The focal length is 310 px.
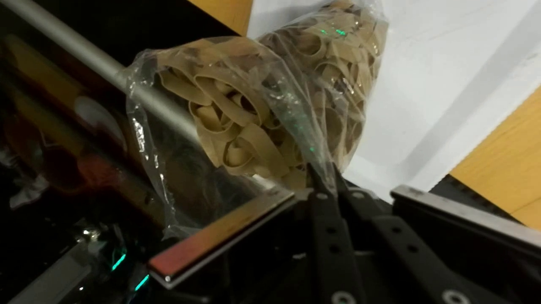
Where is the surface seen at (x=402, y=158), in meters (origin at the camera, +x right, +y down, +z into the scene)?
(0.150, 0.007, 0.352)

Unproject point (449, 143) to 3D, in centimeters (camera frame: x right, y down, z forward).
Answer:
(18.3, -0.9, 31.6)

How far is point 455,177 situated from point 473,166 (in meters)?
0.032

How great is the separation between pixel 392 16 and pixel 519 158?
31.5 cm

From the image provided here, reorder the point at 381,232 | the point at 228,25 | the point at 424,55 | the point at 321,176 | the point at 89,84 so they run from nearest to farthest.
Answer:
the point at 381,232 < the point at 321,176 < the point at 424,55 < the point at 228,25 < the point at 89,84

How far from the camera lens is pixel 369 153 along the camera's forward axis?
373mm

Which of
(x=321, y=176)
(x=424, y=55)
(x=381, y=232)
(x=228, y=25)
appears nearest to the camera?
(x=381, y=232)

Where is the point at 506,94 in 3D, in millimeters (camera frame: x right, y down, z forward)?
(205, -50, 269)

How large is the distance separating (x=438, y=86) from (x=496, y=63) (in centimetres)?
4.7

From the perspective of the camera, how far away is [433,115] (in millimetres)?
312

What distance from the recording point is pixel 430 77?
29.5 cm

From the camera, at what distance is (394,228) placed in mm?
97

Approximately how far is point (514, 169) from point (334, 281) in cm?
50.4

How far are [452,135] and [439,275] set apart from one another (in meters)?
0.279

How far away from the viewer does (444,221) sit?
0.110 meters

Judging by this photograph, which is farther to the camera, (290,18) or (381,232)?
(290,18)

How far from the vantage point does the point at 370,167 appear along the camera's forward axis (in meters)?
0.381

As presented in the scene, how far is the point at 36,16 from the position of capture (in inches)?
21.40

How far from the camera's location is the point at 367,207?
0.383ft

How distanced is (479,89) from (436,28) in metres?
0.068

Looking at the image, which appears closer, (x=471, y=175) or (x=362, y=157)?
(x=362, y=157)

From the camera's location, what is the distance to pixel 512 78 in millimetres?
261
